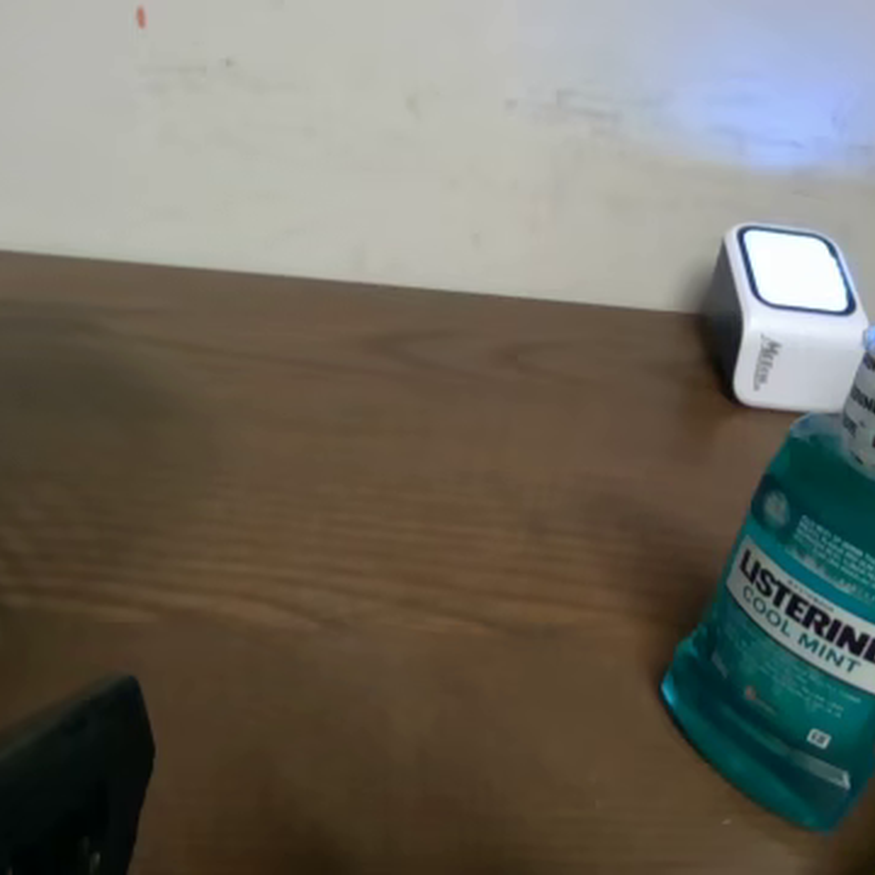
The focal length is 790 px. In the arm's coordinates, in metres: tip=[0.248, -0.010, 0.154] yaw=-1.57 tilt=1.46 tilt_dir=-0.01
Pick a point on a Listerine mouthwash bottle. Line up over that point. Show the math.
Listerine mouthwash bottle: pixel (854, 567)
Going straight down, the gripper lands: below the picture
Error right in the picture ≈ 0.104 m
Error up in the picture ≈ 0.107 m
Picture right, in the arm's axes = (cos(yaw), sin(yaw)) = (cos(-1.57), sin(-1.57)) = (0.001, -1.000)
Picture up, in the arm's axes = (-sin(yaw), cos(yaw)) = (1.000, 0.001)
Move = error right × picture right + error up × picture up = 0.104 × (0.001, -1.000) + 0.107 × (1.000, 0.001) = (0.107, -0.104) m
New position = tip + move = (0.248, -0.010) + (0.107, -0.104) = (0.355, -0.114) m
Distance to move = √(0.107² + (-0.104)²) = 0.149 m
Lined up before moving (within 0.02 m)? 0.149 ≥ 0.02, so no
